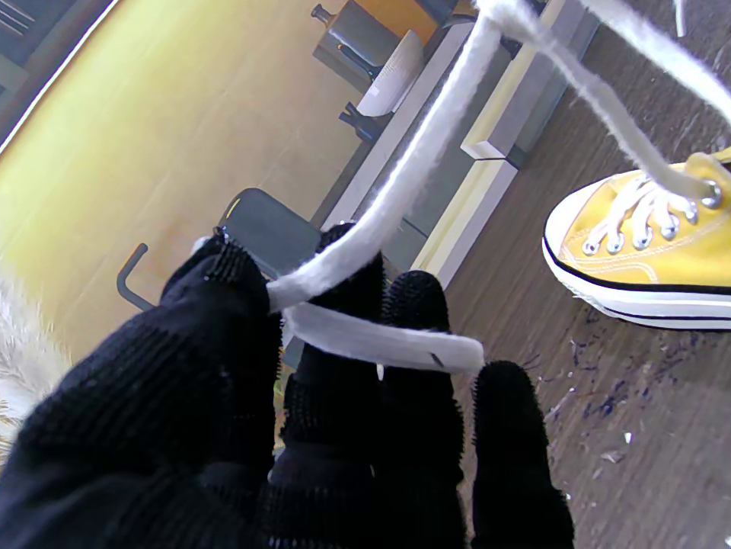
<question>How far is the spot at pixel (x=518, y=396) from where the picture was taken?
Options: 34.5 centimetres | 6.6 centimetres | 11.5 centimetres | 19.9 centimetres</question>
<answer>11.5 centimetres</answer>
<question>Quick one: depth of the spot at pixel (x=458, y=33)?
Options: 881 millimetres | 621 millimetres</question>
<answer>621 millimetres</answer>
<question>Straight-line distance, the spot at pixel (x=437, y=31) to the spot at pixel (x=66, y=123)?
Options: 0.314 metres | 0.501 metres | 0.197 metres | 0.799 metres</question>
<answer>0.501 metres</answer>
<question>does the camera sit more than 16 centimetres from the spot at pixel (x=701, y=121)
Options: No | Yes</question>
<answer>Yes</answer>
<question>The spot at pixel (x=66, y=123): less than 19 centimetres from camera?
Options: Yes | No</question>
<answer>No</answer>
